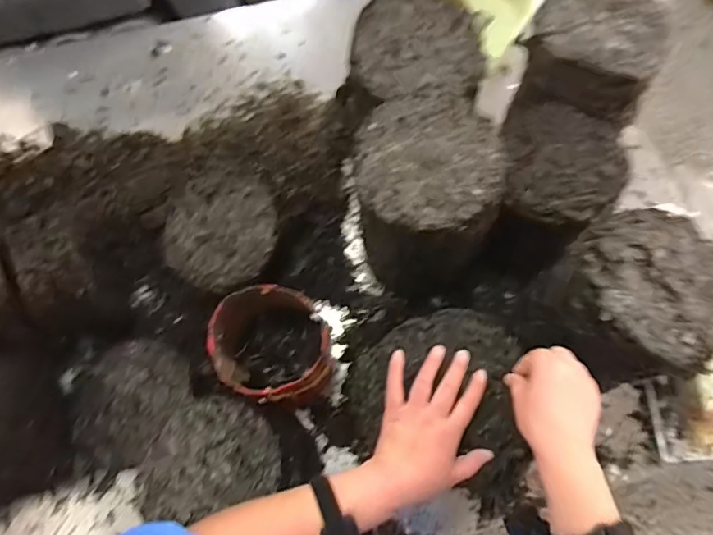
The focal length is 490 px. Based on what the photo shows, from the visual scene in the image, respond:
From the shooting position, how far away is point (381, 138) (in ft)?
2.109

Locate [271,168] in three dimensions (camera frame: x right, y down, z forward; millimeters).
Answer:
(-164, -191, 959)

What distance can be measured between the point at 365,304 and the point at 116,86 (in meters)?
0.706

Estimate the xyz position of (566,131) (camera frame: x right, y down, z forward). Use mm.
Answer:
(323, -209, 736)

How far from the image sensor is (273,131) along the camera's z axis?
1.017 metres

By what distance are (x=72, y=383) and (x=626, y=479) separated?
3.072 ft

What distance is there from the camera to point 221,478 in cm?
67.1

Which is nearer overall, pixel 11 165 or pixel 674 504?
pixel 11 165

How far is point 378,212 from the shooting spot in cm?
61.0

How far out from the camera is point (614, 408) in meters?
0.812

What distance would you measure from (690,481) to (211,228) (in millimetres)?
1454

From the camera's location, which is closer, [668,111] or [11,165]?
[11,165]

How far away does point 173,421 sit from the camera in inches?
27.77

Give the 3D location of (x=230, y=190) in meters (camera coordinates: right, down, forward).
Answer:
(-0.213, -0.131, 0.847)

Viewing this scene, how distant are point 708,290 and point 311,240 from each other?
62.7 cm

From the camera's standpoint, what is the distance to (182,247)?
852mm

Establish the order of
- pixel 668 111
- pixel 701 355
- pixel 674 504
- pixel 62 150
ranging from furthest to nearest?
pixel 668 111 > pixel 674 504 > pixel 62 150 > pixel 701 355

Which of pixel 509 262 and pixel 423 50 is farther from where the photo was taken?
pixel 509 262

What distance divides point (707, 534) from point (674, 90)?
1450mm

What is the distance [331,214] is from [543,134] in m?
0.409

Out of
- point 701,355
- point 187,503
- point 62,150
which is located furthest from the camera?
point 62,150

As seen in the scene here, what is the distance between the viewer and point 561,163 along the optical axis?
715mm

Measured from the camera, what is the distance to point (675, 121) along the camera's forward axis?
5.659 feet
